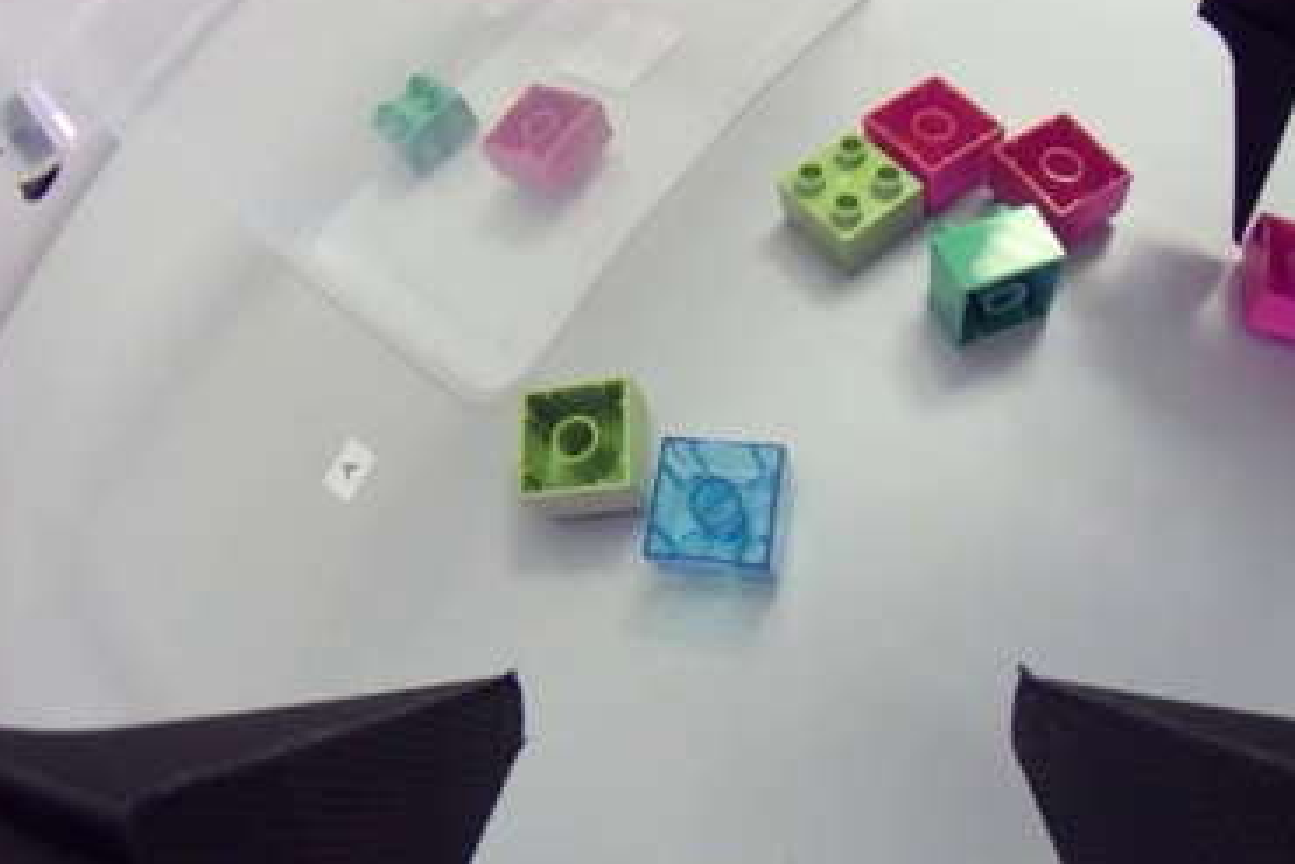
Tell me if the blue brick located at column 719, row 505 is wider than 0.021 meters.
[a] Yes [b] No
[a] Yes
How far off is the lime brick located at column 582, row 445 from whoever took this picture?
[a] 0.215 meters [b] 0.352 meters
[a] 0.215 meters
